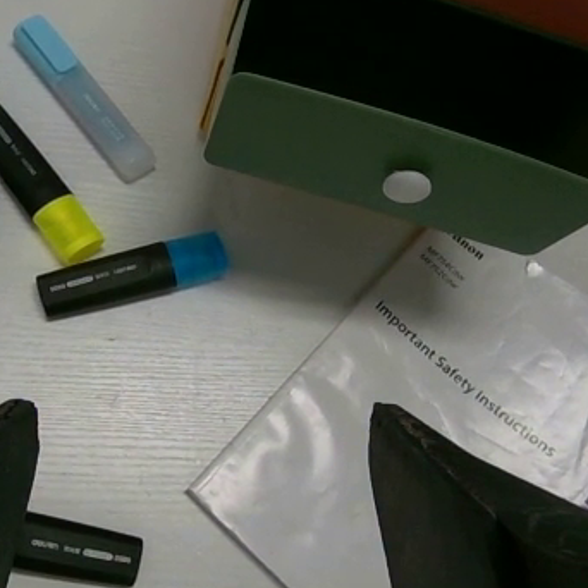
The drawer box at <499, 129> sideways from the fingers: how far in centimetres? Roughly is fine. -> Right: 16 cm
How much further along its pointing direction must the tool tip go to reach the level of the drawer box at <499, 129> in centimetres? Roughly is fine. -> 25 cm
